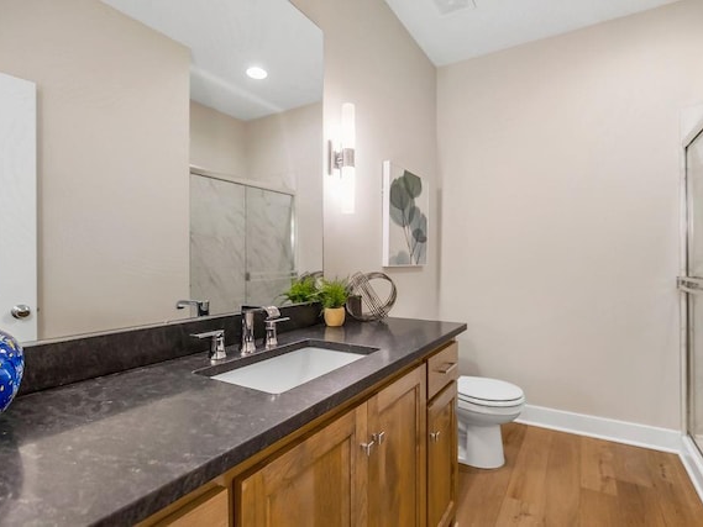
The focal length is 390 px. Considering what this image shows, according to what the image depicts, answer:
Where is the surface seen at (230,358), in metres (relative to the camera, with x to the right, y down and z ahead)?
(-0.34, 0.27, 1.12)

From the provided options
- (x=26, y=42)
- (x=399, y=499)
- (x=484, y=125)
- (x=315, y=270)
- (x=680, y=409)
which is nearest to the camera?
(x=26, y=42)

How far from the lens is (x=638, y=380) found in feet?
7.51

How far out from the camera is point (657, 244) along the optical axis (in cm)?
223

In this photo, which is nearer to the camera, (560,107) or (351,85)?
(351,85)

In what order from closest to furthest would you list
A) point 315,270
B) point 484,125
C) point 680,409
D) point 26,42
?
point 26,42 → point 315,270 → point 680,409 → point 484,125

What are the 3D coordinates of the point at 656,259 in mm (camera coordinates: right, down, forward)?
(1830, -22, 2230)

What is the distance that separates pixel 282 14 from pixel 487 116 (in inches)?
68.6

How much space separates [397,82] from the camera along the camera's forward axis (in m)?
2.39

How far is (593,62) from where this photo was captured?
7.89ft

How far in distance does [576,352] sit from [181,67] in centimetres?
264

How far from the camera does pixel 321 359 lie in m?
1.35

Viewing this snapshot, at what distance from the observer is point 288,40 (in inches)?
63.3

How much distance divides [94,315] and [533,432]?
2543mm

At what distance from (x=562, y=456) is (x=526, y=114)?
7.17 ft

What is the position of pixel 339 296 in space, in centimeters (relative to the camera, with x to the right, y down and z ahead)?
(-5, 14, 168)

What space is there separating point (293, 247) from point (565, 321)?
6.26ft

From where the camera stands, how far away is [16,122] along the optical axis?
87cm

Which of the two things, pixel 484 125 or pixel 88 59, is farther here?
pixel 484 125

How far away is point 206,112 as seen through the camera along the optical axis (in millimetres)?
1314

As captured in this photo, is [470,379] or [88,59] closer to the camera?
[88,59]

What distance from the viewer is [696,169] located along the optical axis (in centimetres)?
205

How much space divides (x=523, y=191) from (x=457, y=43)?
1.12m
